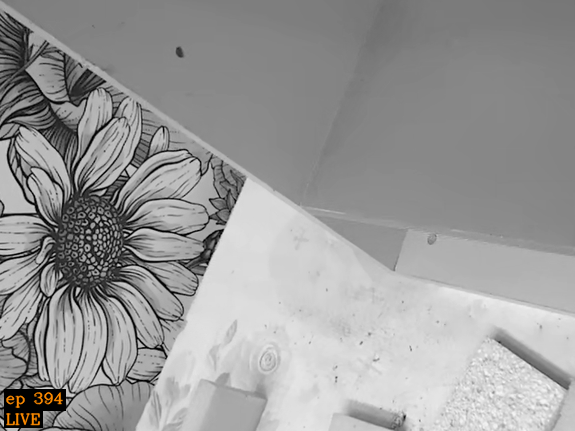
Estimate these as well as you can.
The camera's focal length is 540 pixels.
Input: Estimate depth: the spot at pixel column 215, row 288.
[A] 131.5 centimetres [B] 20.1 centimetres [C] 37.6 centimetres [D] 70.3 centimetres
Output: [D] 70.3 centimetres
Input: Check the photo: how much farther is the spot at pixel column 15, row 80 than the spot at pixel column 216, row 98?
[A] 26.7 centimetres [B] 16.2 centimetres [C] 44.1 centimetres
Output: [A] 26.7 centimetres
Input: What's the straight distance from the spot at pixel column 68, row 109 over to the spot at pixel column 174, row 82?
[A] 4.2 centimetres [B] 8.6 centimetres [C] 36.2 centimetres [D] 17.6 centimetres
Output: [C] 36.2 centimetres
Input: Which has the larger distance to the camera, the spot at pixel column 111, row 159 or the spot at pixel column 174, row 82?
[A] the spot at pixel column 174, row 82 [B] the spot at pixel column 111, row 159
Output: [B] the spot at pixel column 111, row 159
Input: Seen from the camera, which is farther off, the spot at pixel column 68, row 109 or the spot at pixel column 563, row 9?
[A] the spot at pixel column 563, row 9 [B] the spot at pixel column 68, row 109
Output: [B] the spot at pixel column 68, row 109
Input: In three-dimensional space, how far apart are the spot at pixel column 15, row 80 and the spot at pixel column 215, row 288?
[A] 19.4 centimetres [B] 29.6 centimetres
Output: [B] 29.6 centimetres
